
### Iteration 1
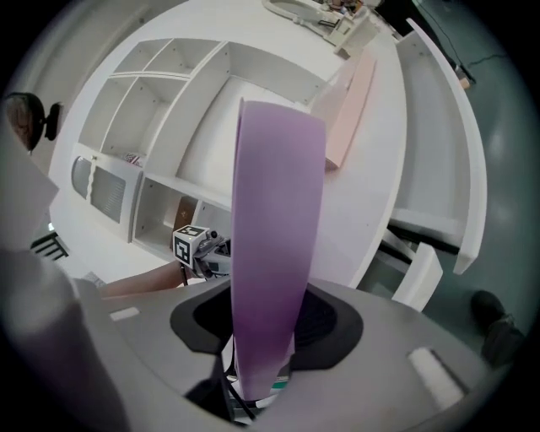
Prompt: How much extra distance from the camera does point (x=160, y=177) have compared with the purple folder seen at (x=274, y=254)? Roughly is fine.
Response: Approx. 12 inches

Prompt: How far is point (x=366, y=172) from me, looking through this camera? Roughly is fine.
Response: Approx. 5 inches

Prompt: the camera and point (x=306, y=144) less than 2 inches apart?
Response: No

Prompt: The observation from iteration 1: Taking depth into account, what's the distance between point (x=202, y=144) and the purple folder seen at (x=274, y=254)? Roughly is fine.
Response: Approx. 30 inches


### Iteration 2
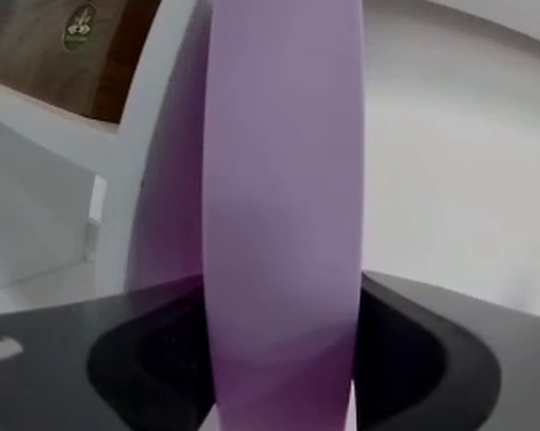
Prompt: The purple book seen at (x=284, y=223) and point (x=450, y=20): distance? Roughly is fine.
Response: Approx. 15 inches

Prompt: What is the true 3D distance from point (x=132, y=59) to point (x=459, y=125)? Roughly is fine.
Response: Approx. 14 inches

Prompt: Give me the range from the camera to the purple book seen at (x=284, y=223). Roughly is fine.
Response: Approx. 3 inches

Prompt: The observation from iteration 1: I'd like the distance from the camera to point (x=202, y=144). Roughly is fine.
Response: Approx. 23 inches

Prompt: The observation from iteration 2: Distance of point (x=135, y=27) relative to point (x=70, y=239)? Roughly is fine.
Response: Approx. 14 inches


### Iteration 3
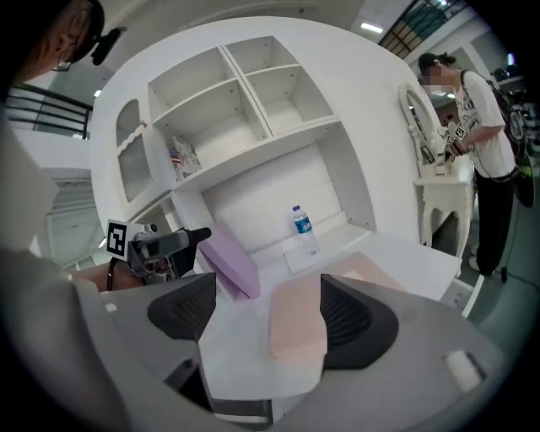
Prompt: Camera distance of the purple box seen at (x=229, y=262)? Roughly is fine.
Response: Approx. 17 inches

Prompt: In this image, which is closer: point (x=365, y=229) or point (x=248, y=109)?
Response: Point (x=248, y=109)

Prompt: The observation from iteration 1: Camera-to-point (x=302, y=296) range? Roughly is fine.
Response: Approx. 3 inches

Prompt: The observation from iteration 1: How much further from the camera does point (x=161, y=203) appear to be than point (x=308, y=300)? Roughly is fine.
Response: Approx. 17 inches

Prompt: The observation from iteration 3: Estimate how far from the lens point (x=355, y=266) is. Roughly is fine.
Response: Approx. 13 inches

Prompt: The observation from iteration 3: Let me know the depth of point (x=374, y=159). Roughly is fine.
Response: Approx. 24 inches

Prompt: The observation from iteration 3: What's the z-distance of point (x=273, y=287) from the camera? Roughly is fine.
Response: Approx. 18 inches

